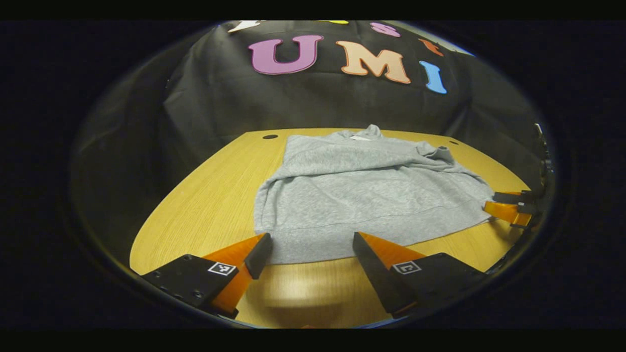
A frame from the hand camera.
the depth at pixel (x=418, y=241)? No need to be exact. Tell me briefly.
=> Pixel (x=418, y=241) is at a depth of 131mm.
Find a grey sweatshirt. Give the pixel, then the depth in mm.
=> (x=363, y=194), 205mm
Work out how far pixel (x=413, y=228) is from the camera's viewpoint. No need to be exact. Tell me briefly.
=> Judging by eye, pixel (x=413, y=228) is 146mm from the camera.
